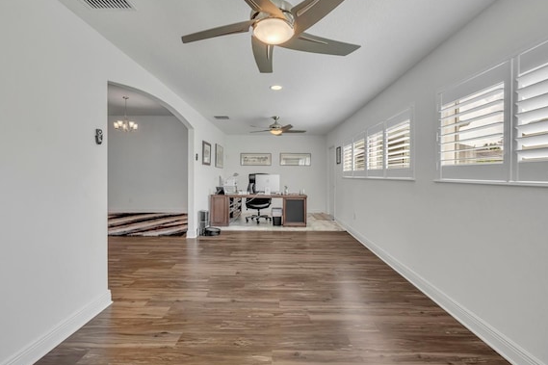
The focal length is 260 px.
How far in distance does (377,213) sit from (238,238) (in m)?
2.55

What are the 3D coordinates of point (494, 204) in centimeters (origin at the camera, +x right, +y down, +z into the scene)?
(155, 15, 183)

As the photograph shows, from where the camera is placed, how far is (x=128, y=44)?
8.04 feet

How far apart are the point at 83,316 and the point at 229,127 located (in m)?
5.41

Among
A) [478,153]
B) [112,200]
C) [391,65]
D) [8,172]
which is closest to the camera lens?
[8,172]

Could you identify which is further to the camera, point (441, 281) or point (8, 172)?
point (441, 281)

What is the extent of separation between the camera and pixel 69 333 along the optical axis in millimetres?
1982

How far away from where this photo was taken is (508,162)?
1.70m

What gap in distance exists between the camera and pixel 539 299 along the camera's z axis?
4.99ft

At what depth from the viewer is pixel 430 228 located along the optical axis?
2.61 m

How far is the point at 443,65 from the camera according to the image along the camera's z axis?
93.3 inches

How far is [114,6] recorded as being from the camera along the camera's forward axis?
6.18ft

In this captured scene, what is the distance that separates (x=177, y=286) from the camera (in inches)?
110

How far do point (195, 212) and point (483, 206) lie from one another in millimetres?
4448

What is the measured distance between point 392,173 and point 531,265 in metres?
2.05

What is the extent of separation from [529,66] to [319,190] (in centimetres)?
677

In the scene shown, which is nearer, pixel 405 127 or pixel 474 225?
pixel 474 225

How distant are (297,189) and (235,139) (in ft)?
8.23

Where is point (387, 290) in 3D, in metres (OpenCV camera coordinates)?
(1.17, 1.11, 2.71)

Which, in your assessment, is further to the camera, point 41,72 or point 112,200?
point 112,200

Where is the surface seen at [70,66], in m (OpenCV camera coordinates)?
(-1.55, -0.89, 1.98)

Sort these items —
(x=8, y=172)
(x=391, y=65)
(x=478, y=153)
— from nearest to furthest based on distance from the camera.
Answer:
(x=8, y=172), (x=478, y=153), (x=391, y=65)

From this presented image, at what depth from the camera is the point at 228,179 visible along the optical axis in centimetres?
677
